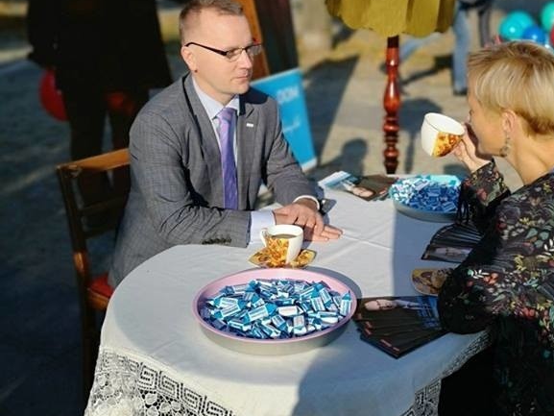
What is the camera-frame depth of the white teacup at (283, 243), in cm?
239.6
